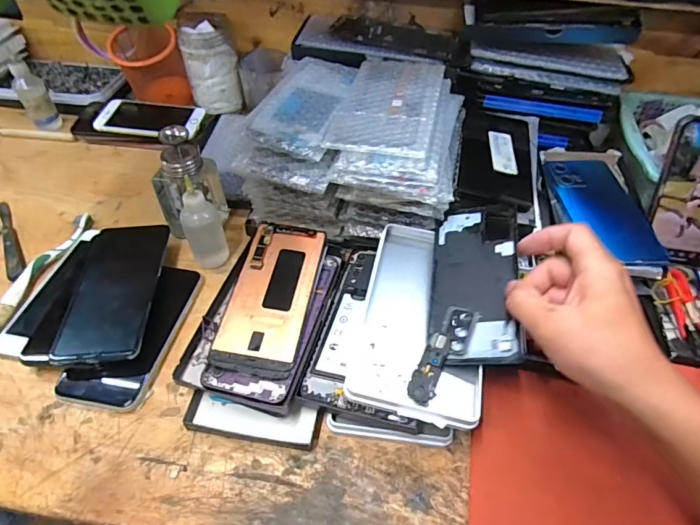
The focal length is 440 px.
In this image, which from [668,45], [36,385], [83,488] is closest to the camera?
[83,488]

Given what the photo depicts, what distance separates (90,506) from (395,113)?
0.405 metres

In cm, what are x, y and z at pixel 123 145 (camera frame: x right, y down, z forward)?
(-30.1, -15.5, 58.1)

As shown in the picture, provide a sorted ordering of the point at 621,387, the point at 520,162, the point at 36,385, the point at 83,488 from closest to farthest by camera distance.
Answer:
1. the point at 621,387
2. the point at 83,488
3. the point at 36,385
4. the point at 520,162

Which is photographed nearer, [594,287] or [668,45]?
[594,287]

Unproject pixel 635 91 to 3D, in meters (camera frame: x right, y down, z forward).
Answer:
(0.368, -0.220, 0.568)

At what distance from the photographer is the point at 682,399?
0.261m

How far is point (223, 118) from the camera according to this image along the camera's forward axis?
59.5 centimetres

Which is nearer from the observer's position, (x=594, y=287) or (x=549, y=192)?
(x=594, y=287)

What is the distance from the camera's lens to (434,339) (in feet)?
1.153

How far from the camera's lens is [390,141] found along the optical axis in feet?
1.259

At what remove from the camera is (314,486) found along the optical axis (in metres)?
0.329

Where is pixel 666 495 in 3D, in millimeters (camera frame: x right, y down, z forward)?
(231, 170, 324)

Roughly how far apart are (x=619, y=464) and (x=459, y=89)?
1.354ft

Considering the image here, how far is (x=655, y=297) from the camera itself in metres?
0.446

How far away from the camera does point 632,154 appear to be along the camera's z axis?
508mm

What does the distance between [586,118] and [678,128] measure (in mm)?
102

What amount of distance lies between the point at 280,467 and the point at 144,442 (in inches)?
4.31

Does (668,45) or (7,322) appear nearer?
(7,322)

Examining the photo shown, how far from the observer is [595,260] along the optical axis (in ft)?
1.012

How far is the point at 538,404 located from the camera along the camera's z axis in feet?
1.227

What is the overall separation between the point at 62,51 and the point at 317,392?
64.1cm

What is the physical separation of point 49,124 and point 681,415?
0.743 m
